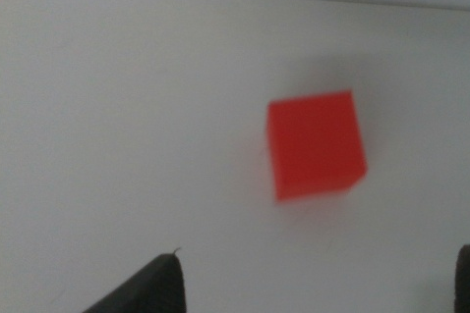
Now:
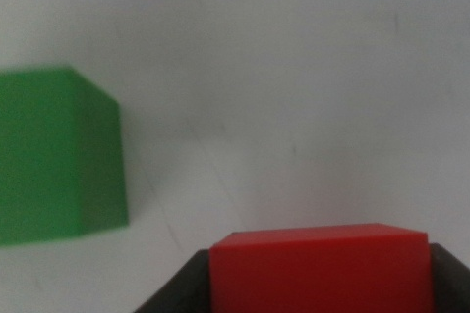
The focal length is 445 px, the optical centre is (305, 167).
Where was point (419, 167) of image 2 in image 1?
out of view
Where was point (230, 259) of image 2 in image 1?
moved
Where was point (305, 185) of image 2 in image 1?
out of view
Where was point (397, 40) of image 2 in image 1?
out of view
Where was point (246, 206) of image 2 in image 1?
out of view
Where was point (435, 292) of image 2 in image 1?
on the gripper
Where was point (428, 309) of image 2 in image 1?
on the gripper
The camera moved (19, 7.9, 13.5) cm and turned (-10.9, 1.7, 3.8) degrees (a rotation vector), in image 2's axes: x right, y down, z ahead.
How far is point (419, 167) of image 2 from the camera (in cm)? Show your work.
Same point in image 1: out of view, so can't triangulate
Depth ≈ 19.3 cm
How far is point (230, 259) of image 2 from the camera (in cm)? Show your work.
Same point in image 1: it moved, so can't triangulate
Depth ≈ 10.5 cm
